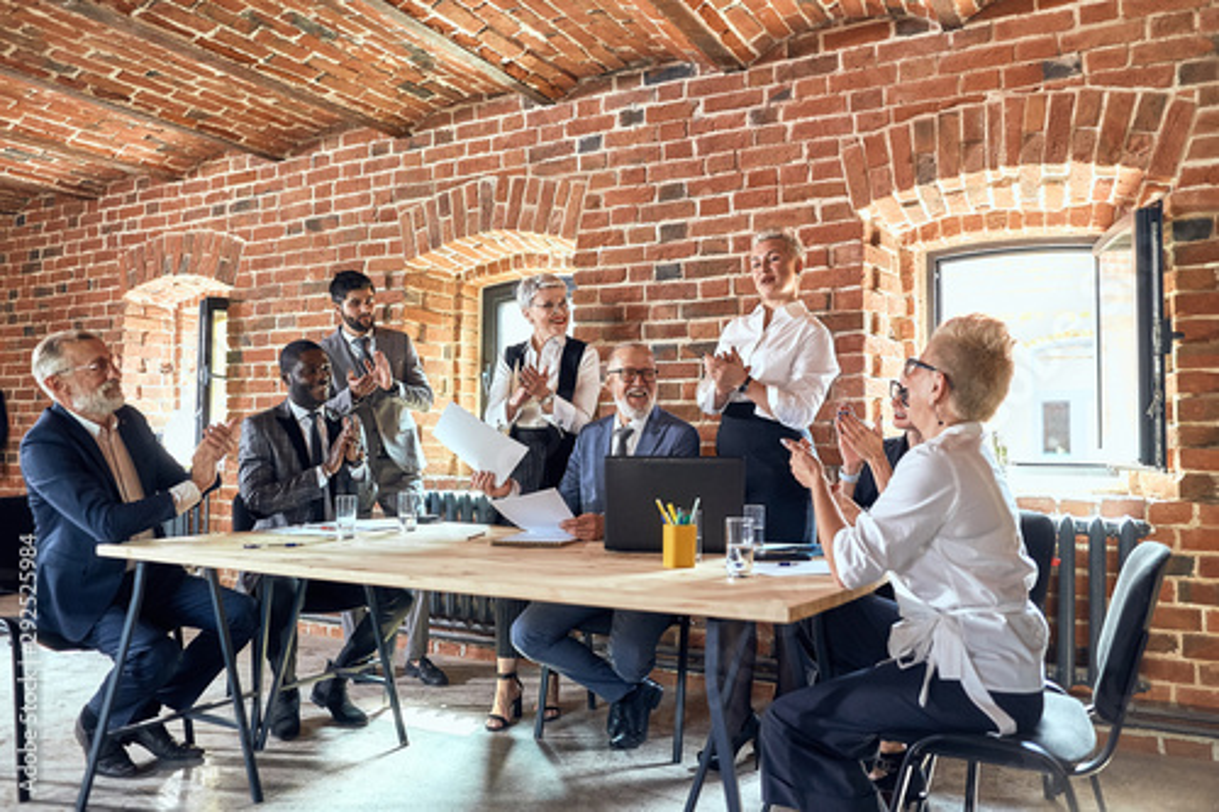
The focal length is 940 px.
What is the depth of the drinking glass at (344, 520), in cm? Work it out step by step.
Edges: (346, 494), (346, 539)
Real size ≈ 14.1 cm
Apparent size = 539 - 494 = 45 px
Distance = focal length * real size / apparent size = 940 * 14.1 / 45 = 294.5 cm
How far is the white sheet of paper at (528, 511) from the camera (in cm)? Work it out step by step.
Edges: (498, 512), (572, 512)
Real size ≈ 23.0 cm
Apparent size = 572 - 498 = 74 px
Distance = focal length * real size / apparent size = 940 * 23.0 / 74 = 292.2 cm
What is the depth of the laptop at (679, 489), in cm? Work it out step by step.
Edges: (604, 504), (744, 504)
Real size ≈ 36.8 cm
Apparent size = 744 - 604 = 140 px
Distance = focal length * real size / apparent size = 940 * 36.8 / 140 = 247.1 cm
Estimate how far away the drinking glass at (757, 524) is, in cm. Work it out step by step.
Edges: (756, 504), (756, 544)
Real size ≈ 10.6 cm
Apparent size = 544 - 504 = 40 px
Distance = focal length * real size / apparent size = 940 * 10.6 / 40 = 249.1 cm
